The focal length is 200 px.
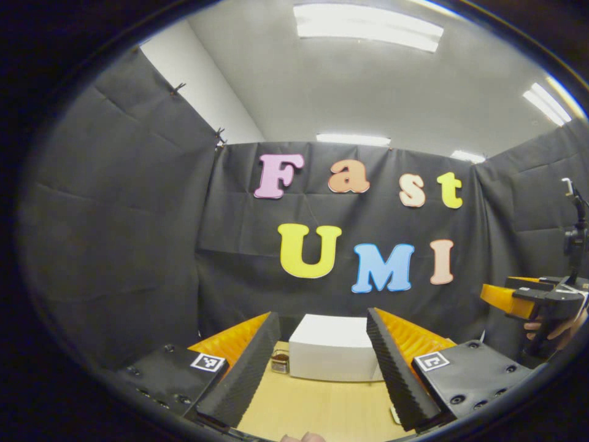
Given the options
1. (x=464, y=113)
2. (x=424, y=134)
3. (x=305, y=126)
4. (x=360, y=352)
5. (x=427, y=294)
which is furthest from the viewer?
(x=305, y=126)

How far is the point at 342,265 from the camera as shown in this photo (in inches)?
41.12

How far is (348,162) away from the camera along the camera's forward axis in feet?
4.047

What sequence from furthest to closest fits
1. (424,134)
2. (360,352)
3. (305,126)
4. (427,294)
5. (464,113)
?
(305,126) → (424,134) → (464,113) → (427,294) → (360,352)

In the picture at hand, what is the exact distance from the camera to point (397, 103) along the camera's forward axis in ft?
5.526

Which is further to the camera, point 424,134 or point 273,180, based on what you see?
point 424,134

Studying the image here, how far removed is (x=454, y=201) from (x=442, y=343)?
1.439m

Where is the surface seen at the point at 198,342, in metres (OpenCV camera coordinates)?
(-0.629, 0.821, 0.873)

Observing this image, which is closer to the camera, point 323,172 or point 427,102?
point 323,172

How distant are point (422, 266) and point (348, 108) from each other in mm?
2284

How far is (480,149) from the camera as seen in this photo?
66.50 inches

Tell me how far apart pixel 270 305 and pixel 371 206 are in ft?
2.944

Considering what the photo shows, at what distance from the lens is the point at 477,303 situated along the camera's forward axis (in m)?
0.746

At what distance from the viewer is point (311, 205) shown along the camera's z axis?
3.845 ft

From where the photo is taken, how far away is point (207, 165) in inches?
46.08

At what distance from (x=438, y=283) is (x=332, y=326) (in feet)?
2.476

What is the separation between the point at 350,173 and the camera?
1207 millimetres

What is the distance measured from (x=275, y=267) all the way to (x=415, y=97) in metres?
2.389

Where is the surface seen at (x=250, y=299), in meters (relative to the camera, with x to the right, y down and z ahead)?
(-0.268, 0.512, 1.035)

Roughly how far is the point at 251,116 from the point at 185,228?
2533mm

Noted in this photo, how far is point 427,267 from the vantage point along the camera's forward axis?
960mm

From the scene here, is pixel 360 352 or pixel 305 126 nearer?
pixel 360 352

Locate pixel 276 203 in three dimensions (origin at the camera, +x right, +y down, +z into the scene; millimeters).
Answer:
(-113, -121, 1196)
